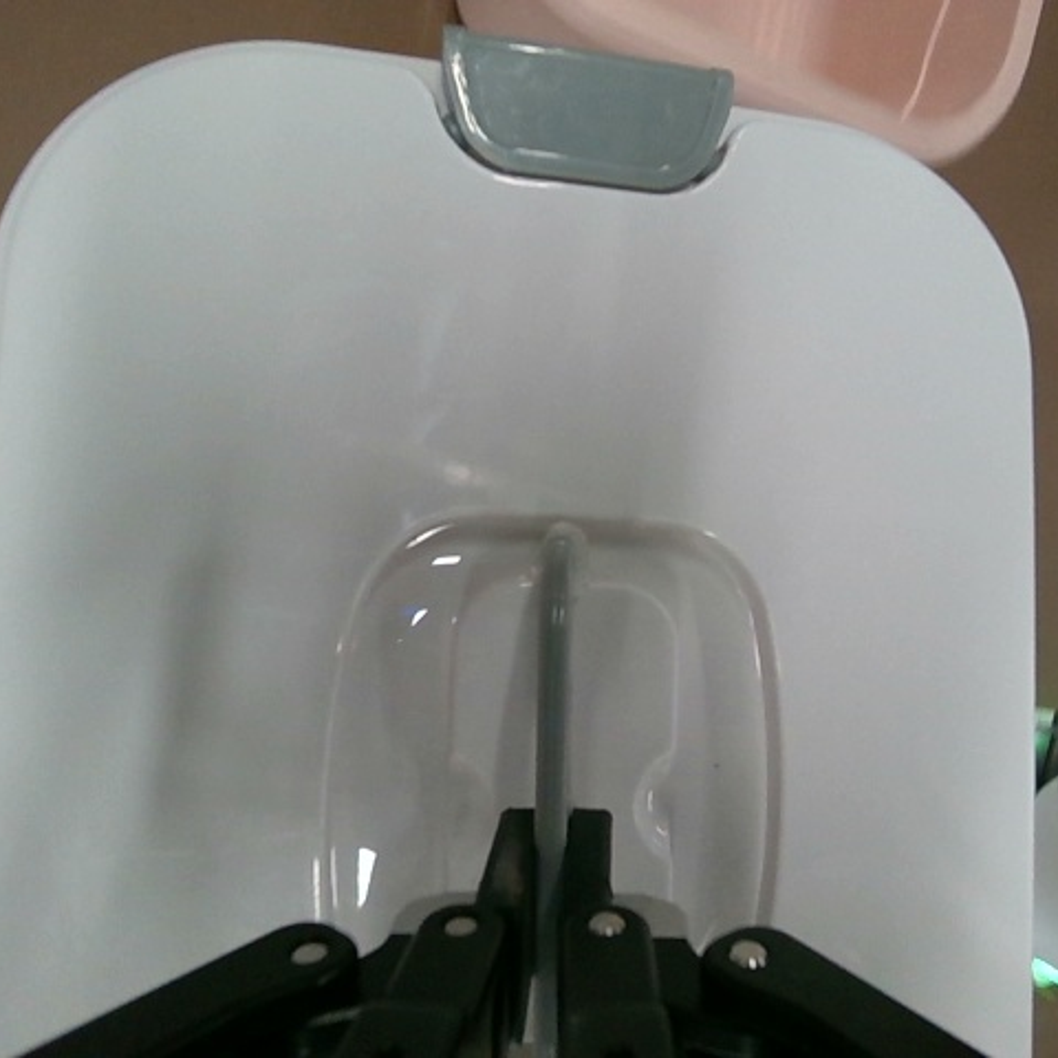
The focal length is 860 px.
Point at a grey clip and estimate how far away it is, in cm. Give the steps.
Pixel: (543, 111)
Endpoints: (448, 94), (718, 139)
Apparent size = √((718 − 448)² + (139 − 94)²) = 274 px
True size ≈ 5.9 cm
Depth = focal length × true size ÷ apparent size = 860 × 5.9 ÷ 274 = 18.5 cm
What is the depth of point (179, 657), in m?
0.179
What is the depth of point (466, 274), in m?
0.188
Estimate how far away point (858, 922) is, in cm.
20.2
